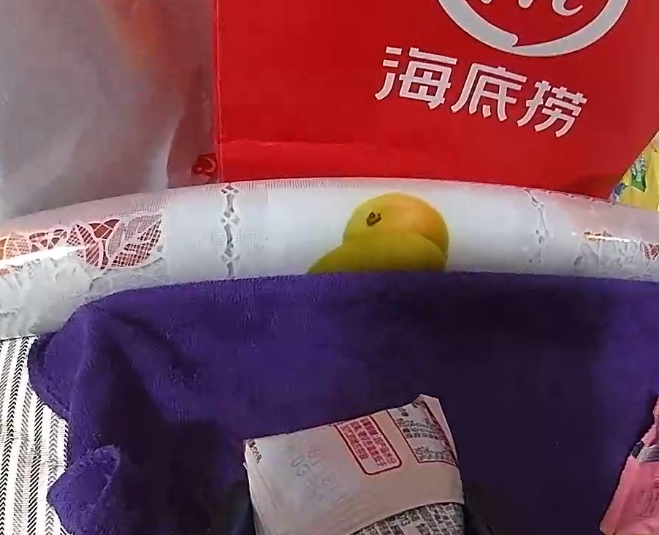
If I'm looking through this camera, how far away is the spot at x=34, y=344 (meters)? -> about 0.166 meters
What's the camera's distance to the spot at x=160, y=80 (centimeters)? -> about 18.3 centimeters
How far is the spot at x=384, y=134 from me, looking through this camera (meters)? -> about 0.195 meters
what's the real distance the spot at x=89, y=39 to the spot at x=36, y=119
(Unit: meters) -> about 0.035 meters
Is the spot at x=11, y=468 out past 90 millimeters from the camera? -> yes
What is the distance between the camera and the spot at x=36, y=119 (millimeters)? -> about 138 millimeters
